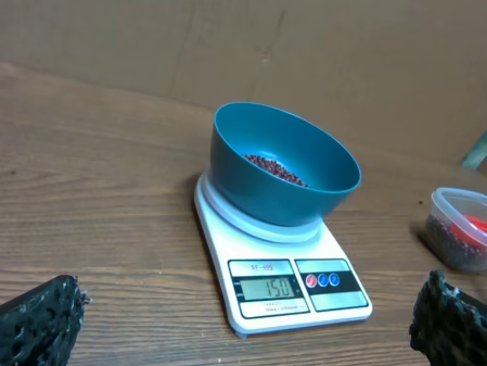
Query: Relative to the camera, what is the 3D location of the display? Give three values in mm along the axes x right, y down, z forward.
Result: (4, 102, 304)
